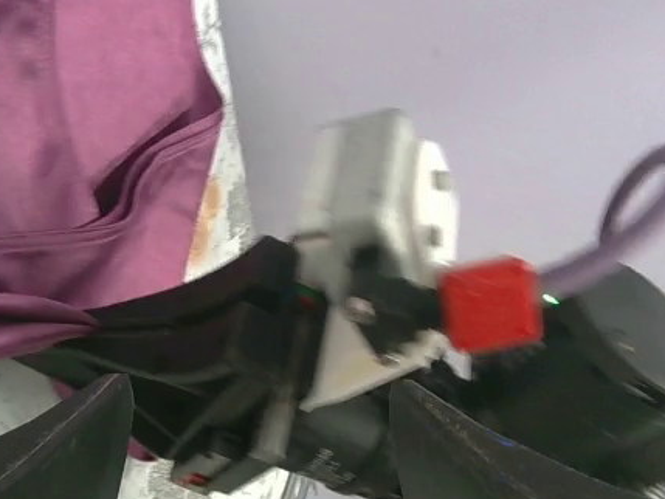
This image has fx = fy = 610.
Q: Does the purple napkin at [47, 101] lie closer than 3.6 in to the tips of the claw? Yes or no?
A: no
